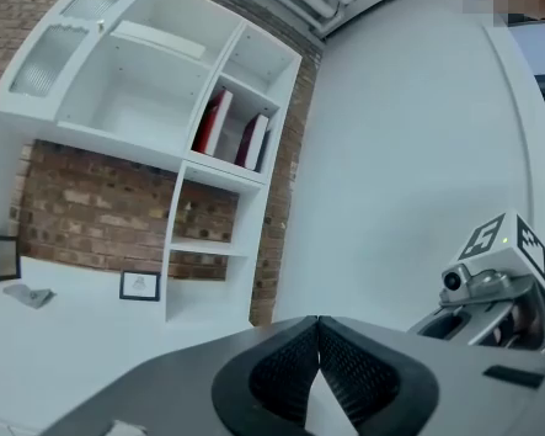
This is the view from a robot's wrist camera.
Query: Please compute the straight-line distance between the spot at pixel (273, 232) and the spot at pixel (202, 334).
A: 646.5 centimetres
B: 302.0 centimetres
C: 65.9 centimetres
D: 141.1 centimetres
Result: C: 65.9 centimetres
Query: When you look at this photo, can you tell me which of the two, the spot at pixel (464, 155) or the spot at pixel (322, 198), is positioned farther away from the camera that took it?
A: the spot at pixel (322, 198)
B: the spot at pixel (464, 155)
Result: A: the spot at pixel (322, 198)
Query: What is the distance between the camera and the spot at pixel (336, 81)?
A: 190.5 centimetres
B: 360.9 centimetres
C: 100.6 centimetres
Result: C: 100.6 centimetres
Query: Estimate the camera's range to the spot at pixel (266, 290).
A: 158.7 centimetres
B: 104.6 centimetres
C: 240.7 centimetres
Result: B: 104.6 centimetres
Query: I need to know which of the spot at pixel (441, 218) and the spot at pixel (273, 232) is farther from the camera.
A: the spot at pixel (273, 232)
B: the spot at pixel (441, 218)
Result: A: the spot at pixel (273, 232)
